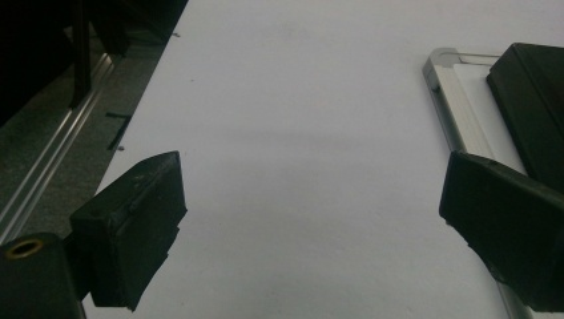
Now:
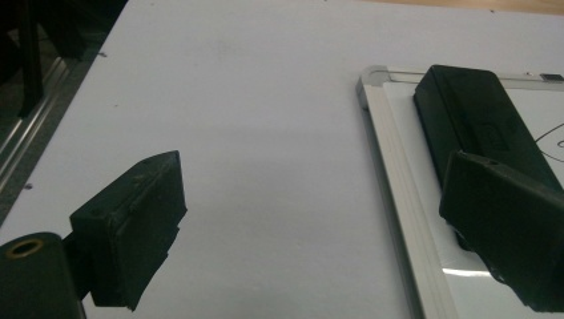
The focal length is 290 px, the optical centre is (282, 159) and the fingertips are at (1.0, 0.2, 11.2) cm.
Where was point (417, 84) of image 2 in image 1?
[491, 65]
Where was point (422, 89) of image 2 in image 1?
[498, 69]
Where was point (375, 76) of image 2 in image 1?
[445, 57]
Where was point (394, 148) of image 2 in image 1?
[470, 126]
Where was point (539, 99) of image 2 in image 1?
out of view
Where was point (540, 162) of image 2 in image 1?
out of view
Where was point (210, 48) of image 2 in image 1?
[276, 31]
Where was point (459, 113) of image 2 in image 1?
[546, 89]
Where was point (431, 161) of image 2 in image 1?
[511, 140]
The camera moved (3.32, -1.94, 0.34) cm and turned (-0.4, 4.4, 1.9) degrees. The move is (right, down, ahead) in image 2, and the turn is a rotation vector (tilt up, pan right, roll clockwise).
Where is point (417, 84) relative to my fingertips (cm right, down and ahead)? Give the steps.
In image 1: (491, 65)
Lens distortion: small
Corrected for the turn = (491, 65) rotated by (0.4, -4.4, -1.9) degrees = (456, 61)
Shift in x = 456 - 417 = 39 px
Pixels from centre = 456 - 282 = 174 px
Depth = (focal length * move right - pixels from centre * move ahead) / shift = (290 * 3.32 - 174 * 0.34) / 39 = (962.8 - 59.16) / 39 = 903.64 / 39 = 23.2 cm
Right of the camera = (x - centre x) * depth / focal length = (417 - 282) * 23.2 / 290 = 10.8 cm
Down from the camera = (y - centre y) * depth / focal length = (84 - 159) * 23.2 / 290 = -6.0 cm
Offset = (right, down, depth) - fingertips = (10.8, -6.0, 23.2) - (1.0, 0.2, 11.2) = (9.8, -6.2, 12.0) cm
Between the fingers? no
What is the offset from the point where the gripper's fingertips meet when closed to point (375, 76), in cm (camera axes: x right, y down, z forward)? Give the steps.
In image 1: (445, 57)
Lens distortion: small
Corrected for the turn = (445, 57) rotated by (0.4, -4.4, -1.9) degrees = (414, 54)
Shift in x = 414 - 375 = 39 px
Pixels from centre = 414 - 282 = 132 px
Depth = (focal length * move right - pixels from centre * move ahead) / shift = (290 * 3.32 - 132 * 0.34) / 39 = (962.8 - 44.88) / 39 = 917.92 / 39 = 23.5 cm
Right of the camera = (x - centre x) * depth / focal length = (375 - 282) * 23.5 / 290 = 7.5 cm
Down from the camera = (y - centre y) * depth / focal length = (76 - 159) * 23.5 / 290 = -6.7 cm
Offset = (right, down, depth) - fingertips = (7.5, -6.7, 23.5) - (1.0, 0.2, 11.2) = (6.5, -6.9, 12.3) cm
Between the fingers? no
